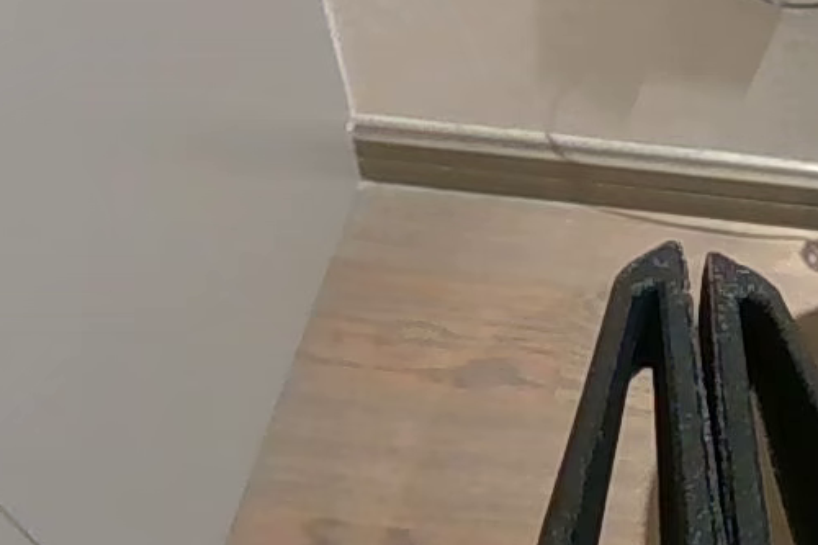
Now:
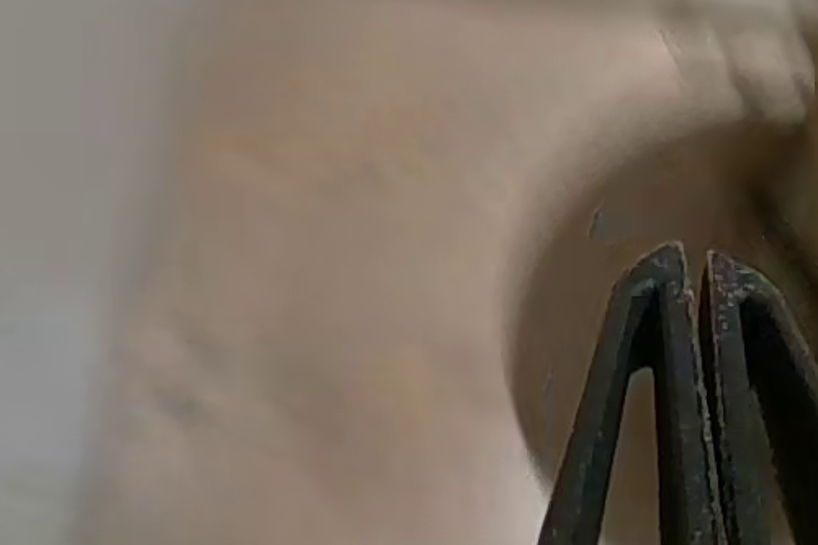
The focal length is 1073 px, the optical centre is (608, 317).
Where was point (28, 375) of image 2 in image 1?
[151, 469]
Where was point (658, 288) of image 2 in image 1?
on the gripper
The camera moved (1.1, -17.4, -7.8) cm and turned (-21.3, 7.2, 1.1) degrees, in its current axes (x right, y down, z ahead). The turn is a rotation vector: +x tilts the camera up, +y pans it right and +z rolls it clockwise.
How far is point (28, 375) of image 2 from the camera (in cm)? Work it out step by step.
In image 1: (151, 469)
Lens distortion: small
With the camera's turn undone = (151, 469) rotated by (21.3, -7.2, -1.1) degrees = (-29, 72)
Disparity in y = 72 - 375 = -303 px
Pixels from centre = 72 - 317 = -245 px
Depth = (focal length * move down - pixels from centre * move ahead) / disparity = (1073 * (-17.4) - (-245) * (-7.8)) / (-303) = (-18670.2 - 1911) / (-303) = -20581.2 / (-303) = 67.9 cm
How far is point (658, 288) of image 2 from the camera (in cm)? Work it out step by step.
In image 1: it moves with the camera, so can't triangulate
Estimated depth: about 11.9 cm
